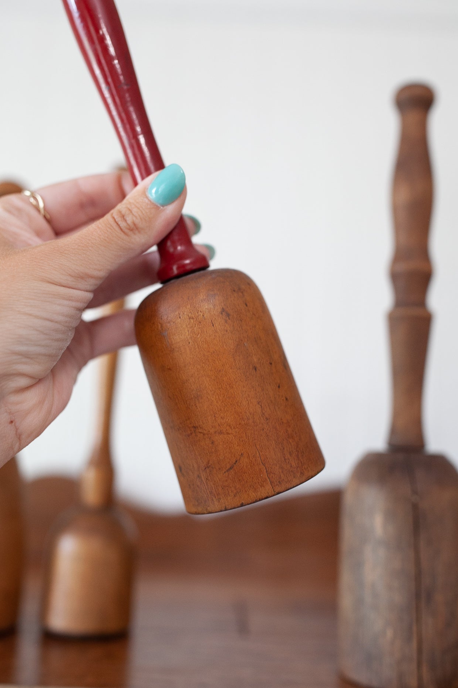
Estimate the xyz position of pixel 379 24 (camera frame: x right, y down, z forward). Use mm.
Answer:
(234, -499, 1003)

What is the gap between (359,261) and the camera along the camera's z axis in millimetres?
968

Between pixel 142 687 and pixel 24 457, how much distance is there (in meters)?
0.55

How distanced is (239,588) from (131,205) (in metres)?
0.56

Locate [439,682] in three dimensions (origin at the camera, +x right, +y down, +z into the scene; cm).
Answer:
(15, 24, 46)

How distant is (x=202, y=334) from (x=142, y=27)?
0.84 metres

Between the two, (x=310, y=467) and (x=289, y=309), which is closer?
(x=310, y=467)

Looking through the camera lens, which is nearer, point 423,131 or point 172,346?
point 172,346

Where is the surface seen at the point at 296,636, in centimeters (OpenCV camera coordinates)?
(6, 27, 59)

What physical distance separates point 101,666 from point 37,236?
33 centimetres

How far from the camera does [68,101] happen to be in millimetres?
1015

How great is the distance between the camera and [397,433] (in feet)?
1.72

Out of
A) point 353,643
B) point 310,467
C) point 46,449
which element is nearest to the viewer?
point 310,467

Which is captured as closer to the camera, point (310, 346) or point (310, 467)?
point (310, 467)

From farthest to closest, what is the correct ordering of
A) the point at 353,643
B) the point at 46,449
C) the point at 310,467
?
1. the point at 46,449
2. the point at 353,643
3. the point at 310,467

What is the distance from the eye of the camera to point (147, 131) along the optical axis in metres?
0.38

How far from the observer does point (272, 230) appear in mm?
974

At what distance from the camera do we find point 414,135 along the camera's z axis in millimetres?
541

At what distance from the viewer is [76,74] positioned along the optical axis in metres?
1.02

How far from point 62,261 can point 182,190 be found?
8 cm

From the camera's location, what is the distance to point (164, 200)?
360mm

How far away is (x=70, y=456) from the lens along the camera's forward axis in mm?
939

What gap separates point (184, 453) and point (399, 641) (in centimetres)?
23
